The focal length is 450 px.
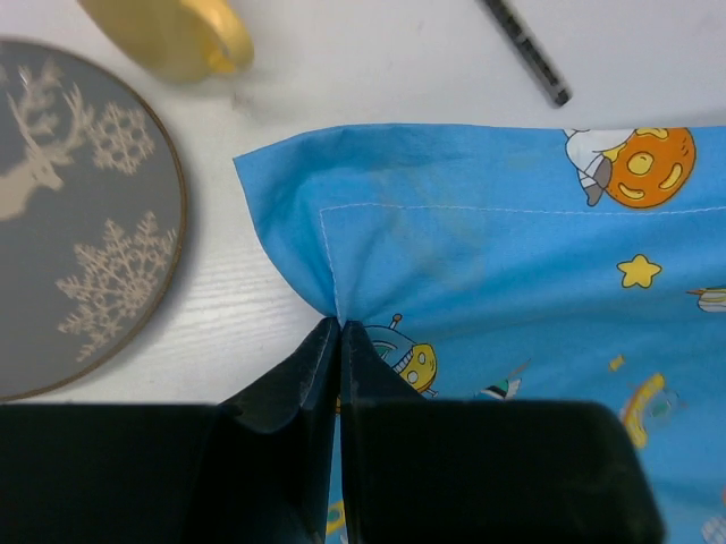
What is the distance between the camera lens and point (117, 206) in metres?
0.270

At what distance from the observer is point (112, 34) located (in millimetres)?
238

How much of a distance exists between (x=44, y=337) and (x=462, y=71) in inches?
12.67

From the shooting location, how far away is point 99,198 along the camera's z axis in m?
0.270

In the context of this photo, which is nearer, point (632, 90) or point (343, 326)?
point (343, 326)

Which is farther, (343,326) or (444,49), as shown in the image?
(444,49)

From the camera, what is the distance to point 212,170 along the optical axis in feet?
0.941

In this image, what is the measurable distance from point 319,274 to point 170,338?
166mm

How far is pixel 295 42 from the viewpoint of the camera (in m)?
0.304

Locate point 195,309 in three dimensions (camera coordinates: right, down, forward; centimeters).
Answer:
(-10.2, 1.9, 27.6)

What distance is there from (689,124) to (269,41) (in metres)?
0.320

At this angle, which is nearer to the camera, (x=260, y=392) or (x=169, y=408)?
(x=169, y=408)

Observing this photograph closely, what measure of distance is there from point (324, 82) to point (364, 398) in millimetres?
273

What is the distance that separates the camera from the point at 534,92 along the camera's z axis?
0.323 metres

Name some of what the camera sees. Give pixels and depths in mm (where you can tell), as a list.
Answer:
- grey round plate (68, 227): 267 mm
- knife (524, 51): 318 mm
- yellow cup (183, 34): 232 mm
- cloth (454, 251)

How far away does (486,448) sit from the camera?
0.105 ft

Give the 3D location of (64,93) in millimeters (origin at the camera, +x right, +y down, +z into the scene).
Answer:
(-181, -114, 269)

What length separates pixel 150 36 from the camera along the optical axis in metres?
0.230
